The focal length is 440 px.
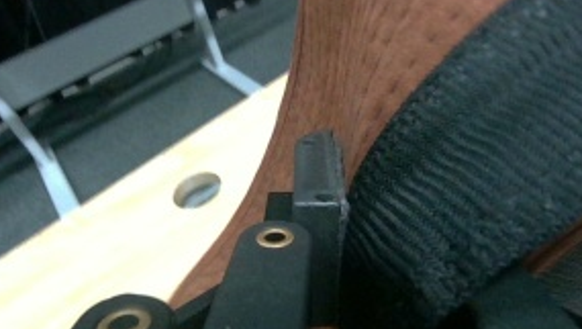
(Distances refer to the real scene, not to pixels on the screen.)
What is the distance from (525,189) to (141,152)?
1636mm

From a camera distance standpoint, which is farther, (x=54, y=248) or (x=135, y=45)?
(x=135, y=45)

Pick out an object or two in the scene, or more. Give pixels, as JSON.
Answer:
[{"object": "brown felt", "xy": [401, 1]}]

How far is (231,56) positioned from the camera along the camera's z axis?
6.490 feet

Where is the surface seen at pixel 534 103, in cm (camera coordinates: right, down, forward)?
(3.5, -0.9, 6.2)

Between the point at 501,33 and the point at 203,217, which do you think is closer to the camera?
the point at 501,33

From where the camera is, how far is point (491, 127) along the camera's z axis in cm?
6.5

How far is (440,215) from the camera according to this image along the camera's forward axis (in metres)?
0.068

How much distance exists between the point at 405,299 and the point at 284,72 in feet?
5.743

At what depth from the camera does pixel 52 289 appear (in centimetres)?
39.4

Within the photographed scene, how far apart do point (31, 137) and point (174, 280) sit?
145.0 centimetres

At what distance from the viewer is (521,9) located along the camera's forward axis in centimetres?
7.8

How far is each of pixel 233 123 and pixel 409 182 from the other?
0.455 meters

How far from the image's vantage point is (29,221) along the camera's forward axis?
1437 millimetres

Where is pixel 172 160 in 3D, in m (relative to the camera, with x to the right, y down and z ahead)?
(-0.130, -0.005, 0.489)

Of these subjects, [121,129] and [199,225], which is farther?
[121,129]

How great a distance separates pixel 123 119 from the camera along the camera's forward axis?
5.881 ft

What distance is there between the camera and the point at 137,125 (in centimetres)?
173.4
